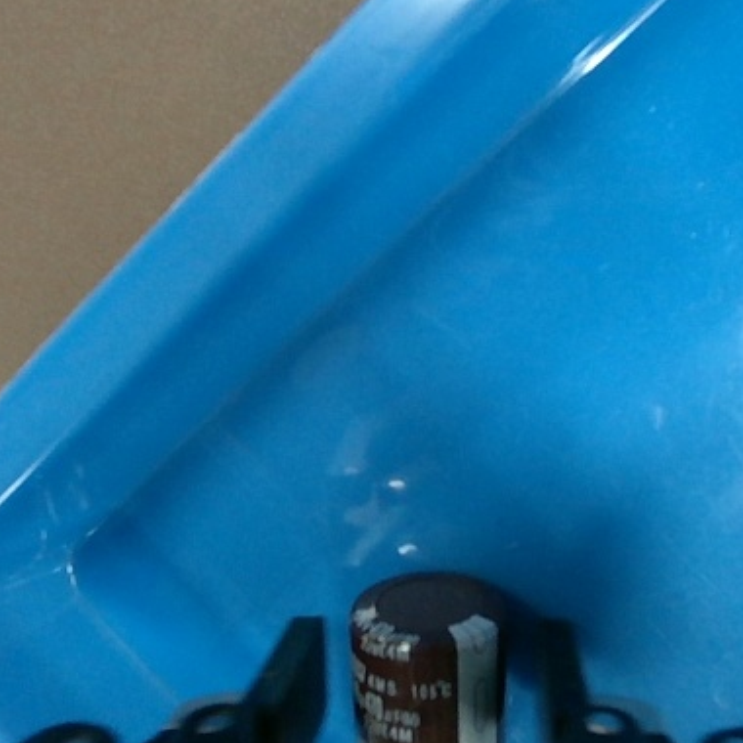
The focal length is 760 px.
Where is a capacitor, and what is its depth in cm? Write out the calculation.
Pixel: (425, 724)
Edge pixels: (354, 716), (501, 716)
Size in the image = 501 - 354 = 147 px
True size: about 2.6 cm
Depth = focal length * true size / size in the image = 760 * 2.6 / 147 = 13.4 cm
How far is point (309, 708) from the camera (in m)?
0.148
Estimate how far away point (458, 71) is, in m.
0.111
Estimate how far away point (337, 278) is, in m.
0.140
